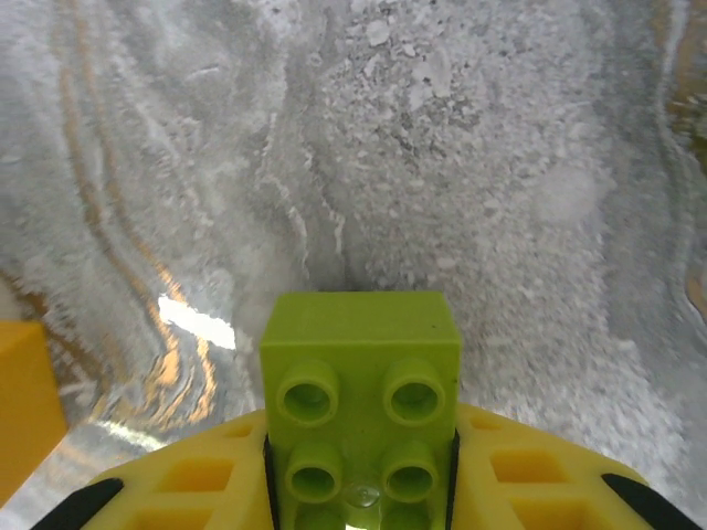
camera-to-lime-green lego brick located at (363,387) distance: 2.8 in
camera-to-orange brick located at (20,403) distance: 3.6 in
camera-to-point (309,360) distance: 2.7 in
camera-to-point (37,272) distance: 3.6 in
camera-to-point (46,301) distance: 3.7 in
